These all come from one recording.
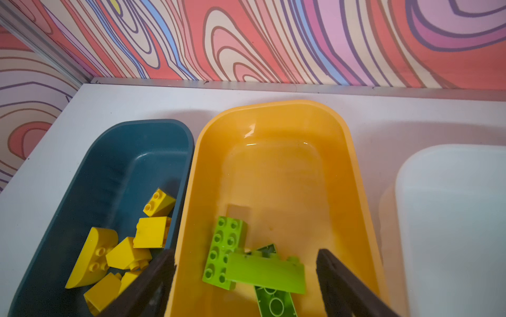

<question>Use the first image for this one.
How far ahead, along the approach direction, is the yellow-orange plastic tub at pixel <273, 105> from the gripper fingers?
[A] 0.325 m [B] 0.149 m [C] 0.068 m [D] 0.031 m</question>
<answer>[B]</answer>
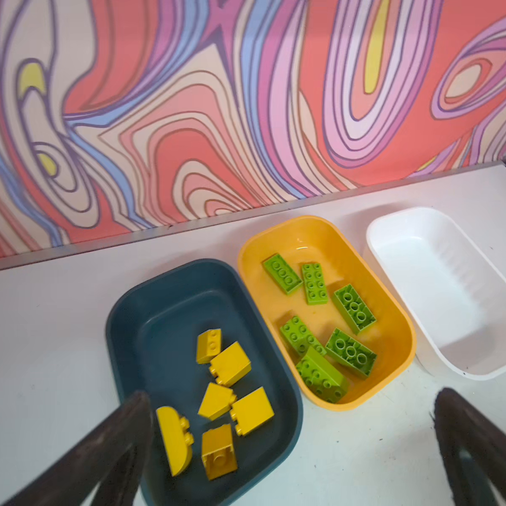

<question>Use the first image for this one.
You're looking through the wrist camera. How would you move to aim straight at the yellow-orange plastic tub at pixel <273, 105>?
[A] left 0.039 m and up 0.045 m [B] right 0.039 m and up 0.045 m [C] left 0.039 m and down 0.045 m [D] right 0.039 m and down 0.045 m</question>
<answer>[B]</answer>
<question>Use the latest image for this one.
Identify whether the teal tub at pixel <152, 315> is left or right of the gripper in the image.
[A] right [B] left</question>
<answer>[B]</answer>
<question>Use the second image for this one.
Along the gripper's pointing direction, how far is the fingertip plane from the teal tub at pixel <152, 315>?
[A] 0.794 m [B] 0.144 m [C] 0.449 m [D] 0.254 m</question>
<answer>[D]</answer>
